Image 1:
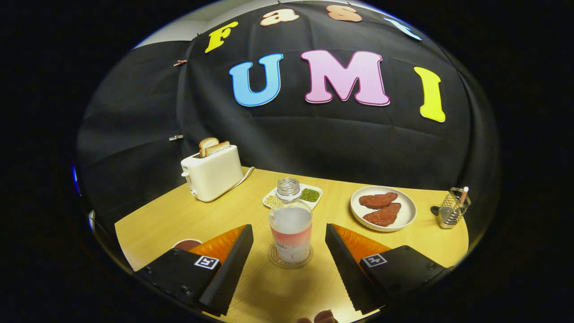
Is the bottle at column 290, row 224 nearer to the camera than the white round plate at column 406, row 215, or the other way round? The bottle.
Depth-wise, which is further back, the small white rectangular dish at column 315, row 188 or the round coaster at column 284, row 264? The small white rectangular dish.
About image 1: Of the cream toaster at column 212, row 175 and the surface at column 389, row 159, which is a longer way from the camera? The surface at column 389, row 159.
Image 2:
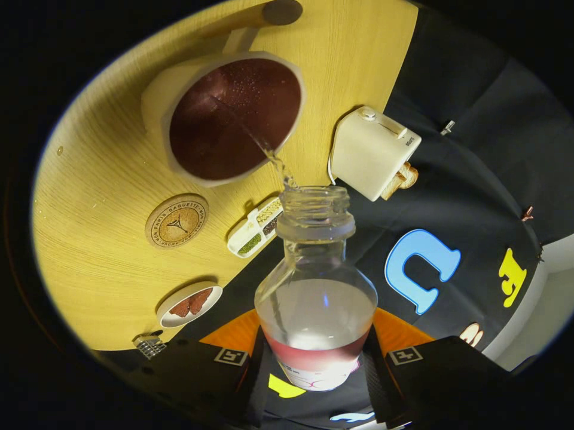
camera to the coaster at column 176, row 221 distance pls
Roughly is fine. 22 centimeters.
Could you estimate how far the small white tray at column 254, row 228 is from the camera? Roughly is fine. 35 centimeters.
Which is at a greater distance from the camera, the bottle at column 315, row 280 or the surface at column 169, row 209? The surface at column 169, row 209.
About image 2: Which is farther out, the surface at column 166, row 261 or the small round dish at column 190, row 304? The small round dish at column 190, row 304.
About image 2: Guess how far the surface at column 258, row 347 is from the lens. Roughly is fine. 8 centimeters.
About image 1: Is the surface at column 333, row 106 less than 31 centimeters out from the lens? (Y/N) N.
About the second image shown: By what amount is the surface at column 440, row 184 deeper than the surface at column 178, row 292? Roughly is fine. 36 centimeters.
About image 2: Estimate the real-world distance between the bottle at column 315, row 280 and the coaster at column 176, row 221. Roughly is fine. 20 centimeters.
